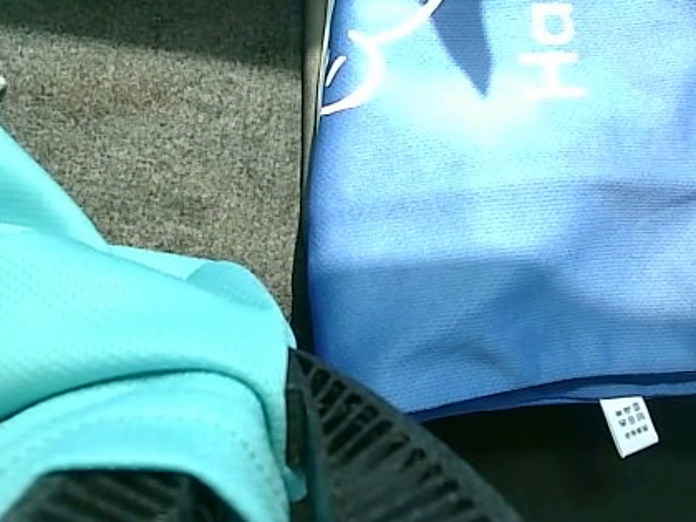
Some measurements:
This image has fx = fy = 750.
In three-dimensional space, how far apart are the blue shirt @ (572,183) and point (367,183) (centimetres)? 5.9
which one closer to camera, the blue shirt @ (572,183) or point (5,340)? point (5,340)
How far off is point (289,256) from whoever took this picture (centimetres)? 26.5
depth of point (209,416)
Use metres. 0.111
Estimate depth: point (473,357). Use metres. 0.212
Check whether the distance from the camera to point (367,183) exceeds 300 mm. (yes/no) No.
